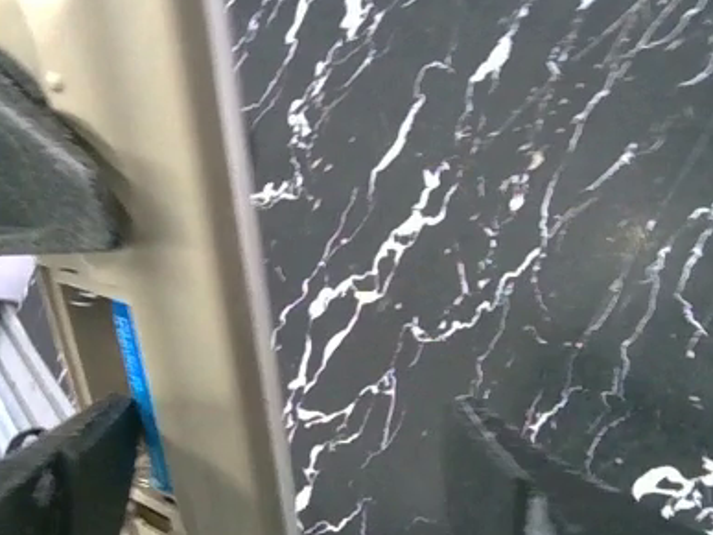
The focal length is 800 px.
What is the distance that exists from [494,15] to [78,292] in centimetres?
34.8

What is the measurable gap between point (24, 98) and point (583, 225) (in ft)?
0.963

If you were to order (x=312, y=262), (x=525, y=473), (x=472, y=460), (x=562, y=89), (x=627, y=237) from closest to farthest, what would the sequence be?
(x=525, y=473), (x=472, y=460), (x=627, y=237), (x=562, y=89), (x=312, y=262)

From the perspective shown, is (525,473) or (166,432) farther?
(166,432)

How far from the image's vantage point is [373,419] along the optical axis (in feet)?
1.360

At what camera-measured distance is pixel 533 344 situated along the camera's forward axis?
1.202 feet

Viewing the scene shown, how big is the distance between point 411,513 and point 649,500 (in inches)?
4.59

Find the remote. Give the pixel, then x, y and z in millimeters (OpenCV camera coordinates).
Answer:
(153,144), at (-29, -18, 115)

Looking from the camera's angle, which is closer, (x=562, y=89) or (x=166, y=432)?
(x=166, y=432)

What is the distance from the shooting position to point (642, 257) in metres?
0.344

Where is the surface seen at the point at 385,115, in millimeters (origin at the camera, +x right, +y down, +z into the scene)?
(17, -88, 471)

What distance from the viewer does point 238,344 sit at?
0.130 metres

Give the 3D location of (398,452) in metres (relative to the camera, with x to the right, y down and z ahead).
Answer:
(0.021, 0.093, 0.398)

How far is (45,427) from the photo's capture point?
640 millimetres

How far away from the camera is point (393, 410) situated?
0.408 m

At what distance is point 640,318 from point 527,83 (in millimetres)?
138

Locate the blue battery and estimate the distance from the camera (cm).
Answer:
(139, 384), 13.8 cm

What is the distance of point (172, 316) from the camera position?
0.127m

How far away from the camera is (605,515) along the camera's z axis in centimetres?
8.6
